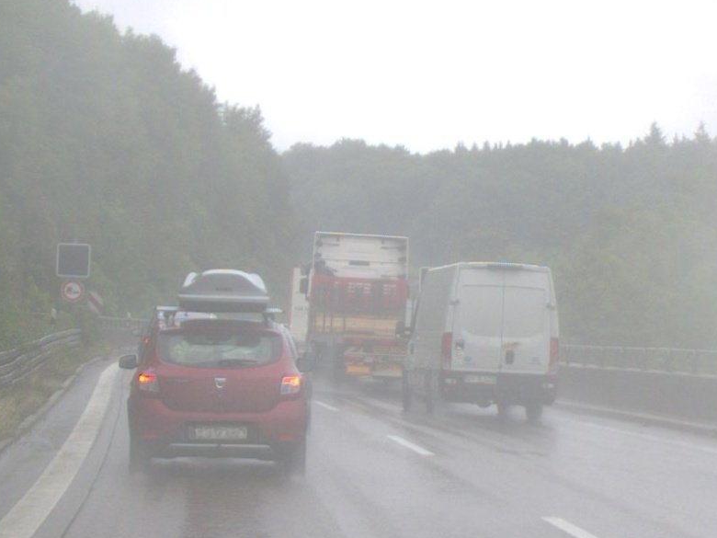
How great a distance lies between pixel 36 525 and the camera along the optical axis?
2238cm

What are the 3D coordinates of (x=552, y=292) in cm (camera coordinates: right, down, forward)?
(314, 39, 5096)

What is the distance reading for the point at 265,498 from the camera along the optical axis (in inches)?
1144

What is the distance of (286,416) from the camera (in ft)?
95.4

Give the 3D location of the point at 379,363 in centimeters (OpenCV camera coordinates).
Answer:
(45, 207, 6908)

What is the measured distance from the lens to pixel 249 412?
95.0 ft

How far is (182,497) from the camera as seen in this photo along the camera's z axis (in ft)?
94.8

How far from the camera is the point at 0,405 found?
3445 cm

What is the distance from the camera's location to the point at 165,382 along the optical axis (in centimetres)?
2917

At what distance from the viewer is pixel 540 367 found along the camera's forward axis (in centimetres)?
5084

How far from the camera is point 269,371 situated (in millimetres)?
29025

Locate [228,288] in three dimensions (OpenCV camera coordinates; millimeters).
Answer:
(-1209, 181, 29304)
